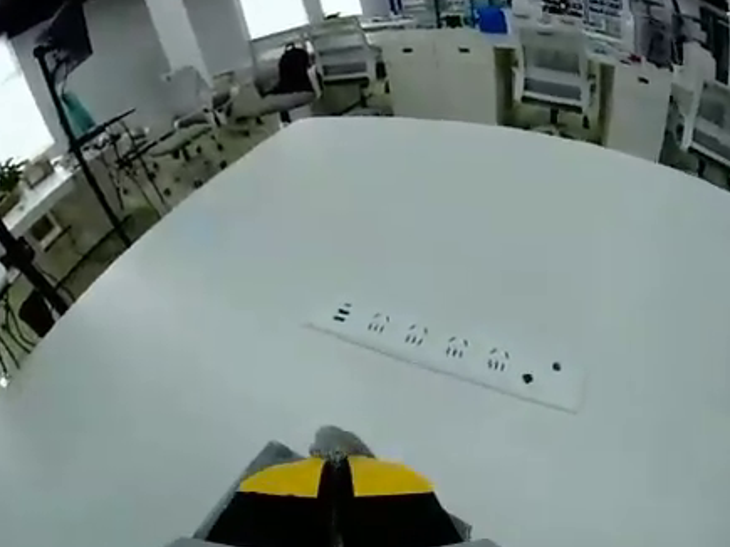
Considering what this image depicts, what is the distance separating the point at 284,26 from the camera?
4.63 meters

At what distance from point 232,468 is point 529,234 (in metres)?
0.44

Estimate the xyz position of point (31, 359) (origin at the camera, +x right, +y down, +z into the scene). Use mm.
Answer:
(-580, 141, 400)

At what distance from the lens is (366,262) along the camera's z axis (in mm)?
439

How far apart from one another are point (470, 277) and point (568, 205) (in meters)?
0.23

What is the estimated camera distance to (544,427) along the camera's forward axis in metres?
0.26

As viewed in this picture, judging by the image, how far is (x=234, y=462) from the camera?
0.27 meters

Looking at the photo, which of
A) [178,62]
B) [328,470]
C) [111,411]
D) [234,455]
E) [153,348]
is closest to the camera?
[328,470]

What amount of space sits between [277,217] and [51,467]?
0.50 m

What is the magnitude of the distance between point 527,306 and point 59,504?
577 mm

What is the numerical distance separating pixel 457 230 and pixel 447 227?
0.01 metres

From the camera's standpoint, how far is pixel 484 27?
2376 mm

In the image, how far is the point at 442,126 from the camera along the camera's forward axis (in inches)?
29.27

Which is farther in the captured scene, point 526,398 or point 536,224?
point 536,224

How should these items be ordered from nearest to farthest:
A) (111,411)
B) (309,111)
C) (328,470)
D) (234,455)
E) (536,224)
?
(328,470)
(234,455)
(111,411)
(536,224)
(309,111)

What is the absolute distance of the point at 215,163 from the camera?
2.80 m

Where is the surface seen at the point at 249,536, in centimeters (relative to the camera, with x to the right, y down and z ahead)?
(-2.6, 6.1, 6.3)

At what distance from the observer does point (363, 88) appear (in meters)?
2.71

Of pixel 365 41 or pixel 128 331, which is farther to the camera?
pixel 365 41

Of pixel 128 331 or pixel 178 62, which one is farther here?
pixel 178 62

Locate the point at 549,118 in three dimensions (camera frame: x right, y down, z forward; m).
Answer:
(1.433, -1.197, 2.275)

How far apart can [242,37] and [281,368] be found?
4694mm

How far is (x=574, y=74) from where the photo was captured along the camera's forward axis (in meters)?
1.67
